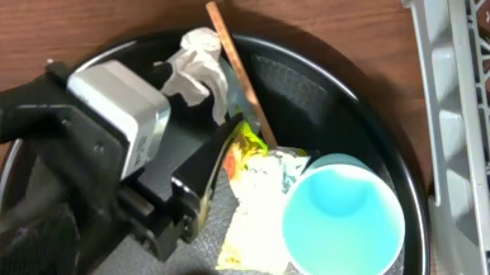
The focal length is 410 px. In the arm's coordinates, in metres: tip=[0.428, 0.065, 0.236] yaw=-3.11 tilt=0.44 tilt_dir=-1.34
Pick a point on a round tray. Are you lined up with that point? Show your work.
Round tray: at (324, 121)
Where the gripper would land: (315, 130)
Offset right in the image ~ 0.007 m
Offset up in the image ~ 0.008 m
Image right, in the arm's axes = (cos(yaw), sin(yaw)) = (cos(-3.11), sin(-3.11)) = (-1.000, -0.032)
Image up, in the arm's axes = (-sin(yaw), cos(yaw)) = (0.032, -1.000)
Move = offset right * image right + offset up * image up = 0.007 * (-1.000, -0.032) + 0.008 * (0.032, -1.000) = (-0.007, -0.008) m
New position = tip + move = (0.428, 0.065) + (-0.007, -0.008) = (0.421, 0.057) m
Length of the move = sqrt((-0.007)**2 + (-0.008)**2) = 0.011 m
Lined up (within 0.02 m)? 0.011 < 0.02, so yes
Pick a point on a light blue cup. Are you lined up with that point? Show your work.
Light blue cup: at (344, 221)
Where the gripper would land: (315, 130)
Offset right in the image ~ 0.023 m
Offset up in the image ~ -0.068 m
Image right, in the arm's axes = (cos(yaw), sin(yaw)) = (cos(-3.11), sin(-3.11)) = (-1.000, -0.032)
Image up, in the arm's axes = (-sin(yaw), cos(yaw)) = (0.032, -1.000)
Move = offset right * image right + offset up * image up = 0.023 * (-1.000, -0.032) + (-0.068) * (0.032, -1.000) = (-0.025, 0.067) m
New position = tip + move = (0.428, 0.065) + (-0.025, 0.067) = (0.403, 0.132) m
Length of the move = sqrt((-0.025)**2 + 0.067**2) = 0.072 m
Lined up (within 0.02 m)? 0.072 >= 0.02, so no
